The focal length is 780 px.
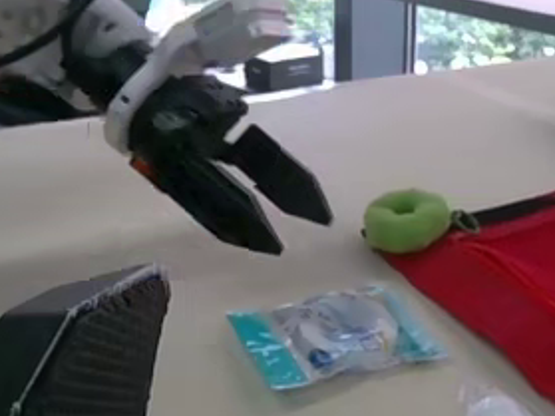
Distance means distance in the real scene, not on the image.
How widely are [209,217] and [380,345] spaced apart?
11.2cm

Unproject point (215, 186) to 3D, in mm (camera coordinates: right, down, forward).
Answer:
(-32, -11, 412)

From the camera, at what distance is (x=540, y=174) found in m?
0.61

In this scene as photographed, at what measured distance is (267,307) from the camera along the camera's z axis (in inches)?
17.42

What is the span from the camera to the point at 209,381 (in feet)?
1.25

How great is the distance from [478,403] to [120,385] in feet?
0.84

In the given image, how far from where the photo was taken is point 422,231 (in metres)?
0.48

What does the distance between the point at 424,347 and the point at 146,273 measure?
31.2 centimetres

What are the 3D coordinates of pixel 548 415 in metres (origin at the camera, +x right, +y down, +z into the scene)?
(0.122, 0.094, 0.337)

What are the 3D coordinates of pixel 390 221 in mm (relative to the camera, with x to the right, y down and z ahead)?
(71, 9, 483)

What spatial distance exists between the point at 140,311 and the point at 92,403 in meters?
0.02

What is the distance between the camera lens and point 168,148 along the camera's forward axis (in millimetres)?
412

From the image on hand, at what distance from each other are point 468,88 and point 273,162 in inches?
18.44

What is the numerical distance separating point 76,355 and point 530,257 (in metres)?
0.42

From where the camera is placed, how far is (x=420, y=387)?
1.202ft

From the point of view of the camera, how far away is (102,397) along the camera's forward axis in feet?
0.26

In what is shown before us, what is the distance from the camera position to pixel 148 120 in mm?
414

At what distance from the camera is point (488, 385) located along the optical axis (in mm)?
363
